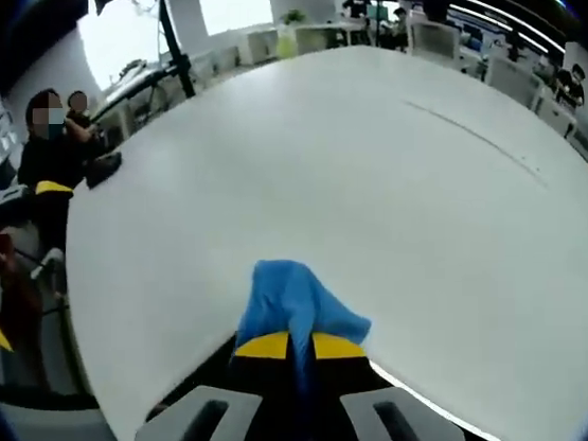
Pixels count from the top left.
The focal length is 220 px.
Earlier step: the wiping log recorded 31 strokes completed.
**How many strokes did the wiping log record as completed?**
The wiping log recorded 31 strokes.

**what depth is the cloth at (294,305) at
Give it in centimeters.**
I'd estimate 11.2 cm.

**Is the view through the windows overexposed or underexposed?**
Overexposed

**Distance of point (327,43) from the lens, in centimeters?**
Point (327,43) sits about 331.6 cm away.

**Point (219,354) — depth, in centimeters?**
Looks like 12.2 cm.

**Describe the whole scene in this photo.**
A gripper with yellow-marked tips holds a piece of blue fabric over a wide, mostly bare white table. People stand or sit at the left, and chairs, desks and more people fill the background of what looks like an office. Bright windows are visible at the upper left, with strip lights at the upper right.

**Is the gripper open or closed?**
The gripper is closed.

